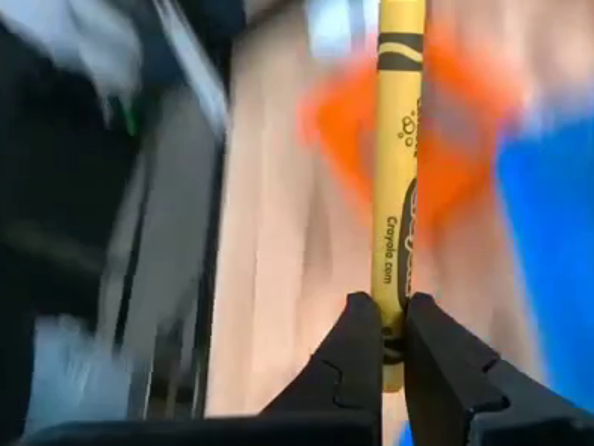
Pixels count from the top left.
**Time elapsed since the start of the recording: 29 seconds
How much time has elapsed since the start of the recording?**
The elapsed time is 29 seconds.

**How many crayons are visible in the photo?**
One crayon is visible.

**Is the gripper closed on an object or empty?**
The gripper is closed on an object.

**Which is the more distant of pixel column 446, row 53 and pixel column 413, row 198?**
Pixel column 446, row 53.

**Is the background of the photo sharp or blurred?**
The background is heavily blurred.

